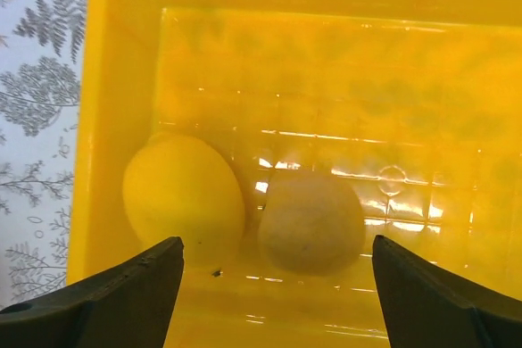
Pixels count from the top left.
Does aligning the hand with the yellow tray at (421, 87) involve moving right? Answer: Yep
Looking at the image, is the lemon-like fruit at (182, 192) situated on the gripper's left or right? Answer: Left
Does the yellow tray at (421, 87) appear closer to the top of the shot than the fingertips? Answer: Yep
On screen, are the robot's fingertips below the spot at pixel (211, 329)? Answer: Nope
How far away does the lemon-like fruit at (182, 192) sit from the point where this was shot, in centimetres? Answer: About 18.7 cm
